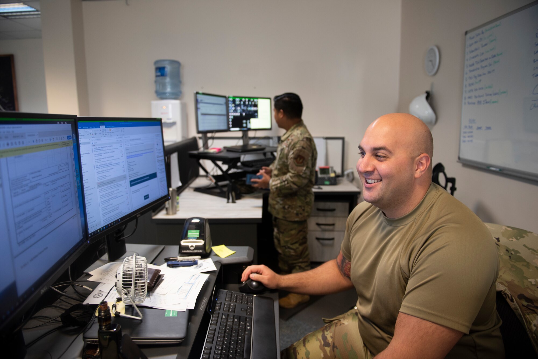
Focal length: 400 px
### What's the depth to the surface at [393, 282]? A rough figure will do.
About 127 centimetres.

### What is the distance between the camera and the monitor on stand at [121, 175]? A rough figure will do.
About 141 centimetres.

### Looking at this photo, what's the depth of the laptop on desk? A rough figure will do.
About 113 centimetres.

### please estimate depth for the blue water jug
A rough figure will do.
About 358 centimetres.

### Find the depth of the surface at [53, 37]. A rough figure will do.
About 360 centimetres.

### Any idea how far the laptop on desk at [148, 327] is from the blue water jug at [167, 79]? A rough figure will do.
About 285 centimetres.

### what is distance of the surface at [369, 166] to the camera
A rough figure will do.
About 132 centimetres.

